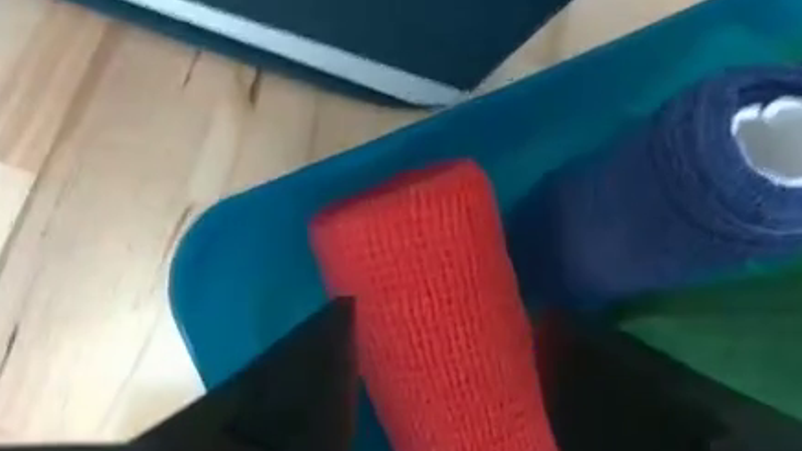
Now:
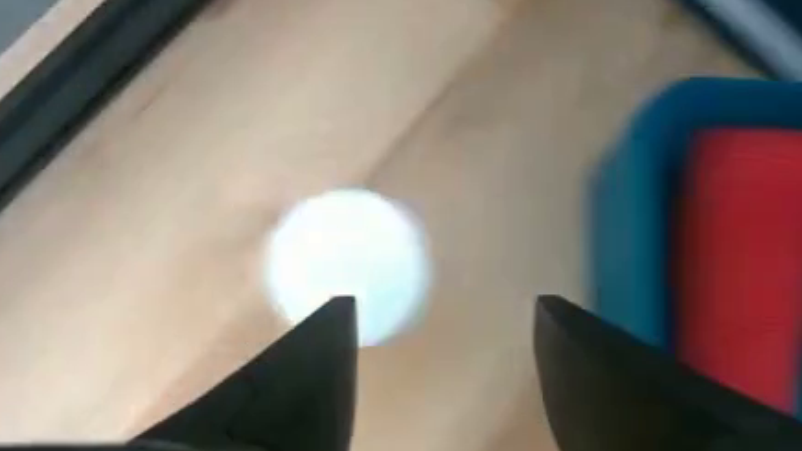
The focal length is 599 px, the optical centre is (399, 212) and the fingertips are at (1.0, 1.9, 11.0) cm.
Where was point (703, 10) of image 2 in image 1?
[288, 61]
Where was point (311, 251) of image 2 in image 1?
out of view
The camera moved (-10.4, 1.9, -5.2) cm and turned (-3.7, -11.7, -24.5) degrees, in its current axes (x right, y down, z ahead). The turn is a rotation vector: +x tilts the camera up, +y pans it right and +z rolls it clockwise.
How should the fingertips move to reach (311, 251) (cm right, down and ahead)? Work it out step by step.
In image 1: out of view, so can't triangulate
Estimated depth: about 16.9 cm
Right of the camera = (x - centre x) * depth / focal length = (311 - 399) * 16.9 / 599 = -2.5 cm
Down from the camera = (y - centre y) * depth / focal length = (251 - 212) * 16.9 / 599 = 1.1 cm
From the fingertips = (right, down, depth) - fingertips = (-2.5, 1.1, 16.9) - (1.0, 1.9, 11.0) = (-3.5, -0.8, 5.9) cm
Would closing now pinch that exact spot? no
